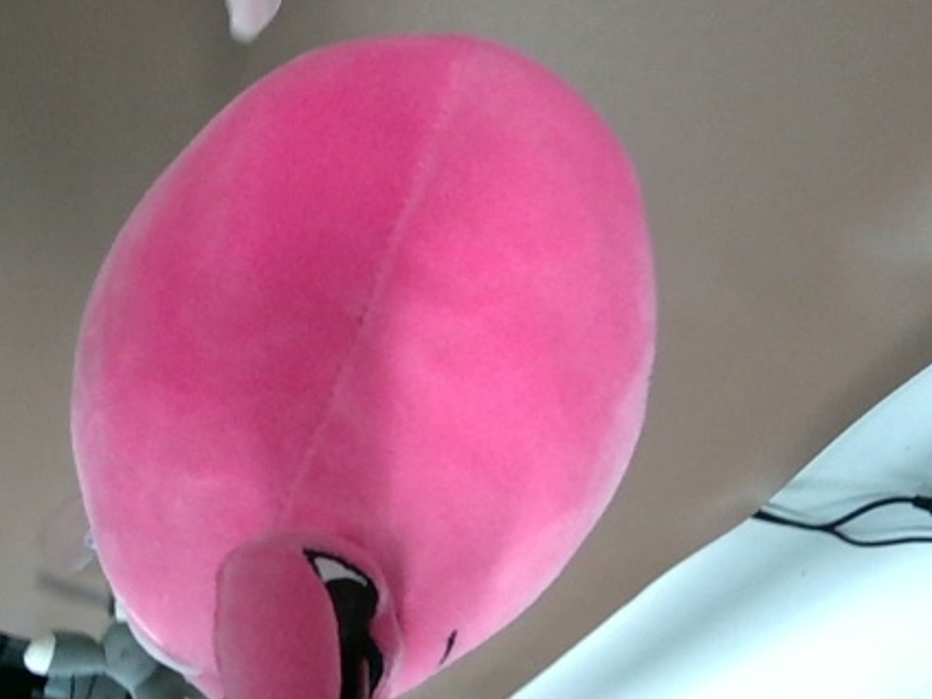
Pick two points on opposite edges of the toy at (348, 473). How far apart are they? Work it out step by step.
True size ≈ 12.1 cm
Edges: (91, 295), (532, 601)
Size in pixels = sqrt((532 - 91)^2 + (601 - 295)^2) = 537 px
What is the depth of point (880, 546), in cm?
84.4
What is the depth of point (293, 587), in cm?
13.4
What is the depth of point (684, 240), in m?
0.583
